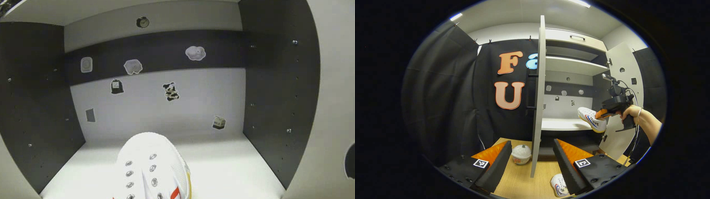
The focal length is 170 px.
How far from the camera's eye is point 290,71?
217mm

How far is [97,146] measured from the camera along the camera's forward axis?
42.4cm

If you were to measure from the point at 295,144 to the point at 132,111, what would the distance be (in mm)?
383

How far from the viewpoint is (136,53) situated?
38.9 cm

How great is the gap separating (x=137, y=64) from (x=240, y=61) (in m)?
0.259

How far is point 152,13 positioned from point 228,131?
1.358ft

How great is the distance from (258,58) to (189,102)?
21.1 cm

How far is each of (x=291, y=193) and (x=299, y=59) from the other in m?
0.225

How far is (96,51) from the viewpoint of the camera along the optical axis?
1.255ft

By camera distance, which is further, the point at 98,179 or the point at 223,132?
the point at 223,132

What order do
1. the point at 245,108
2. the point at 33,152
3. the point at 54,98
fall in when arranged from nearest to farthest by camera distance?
the point at 33,152, the point at 54,98, the point at 245,108

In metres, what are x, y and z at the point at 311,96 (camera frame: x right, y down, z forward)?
(0.181, -0.015, 0.172)

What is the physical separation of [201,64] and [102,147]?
36.6 cm

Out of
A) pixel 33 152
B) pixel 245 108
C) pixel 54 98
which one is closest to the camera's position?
pixel 33 152

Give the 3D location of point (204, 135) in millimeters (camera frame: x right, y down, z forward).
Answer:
(77, 113, 451)

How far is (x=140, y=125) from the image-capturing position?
1.448 feet

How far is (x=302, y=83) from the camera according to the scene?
189 millimetres

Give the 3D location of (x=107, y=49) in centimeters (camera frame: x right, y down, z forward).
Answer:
(-17.5, -15.3, 38.2)

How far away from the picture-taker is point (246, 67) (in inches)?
15.62

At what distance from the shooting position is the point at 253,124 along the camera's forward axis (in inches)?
15.00

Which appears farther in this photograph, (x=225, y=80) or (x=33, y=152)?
(x=225, y=80)

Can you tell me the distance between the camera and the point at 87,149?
0.402 meters

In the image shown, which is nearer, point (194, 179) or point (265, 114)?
point (194, 179)
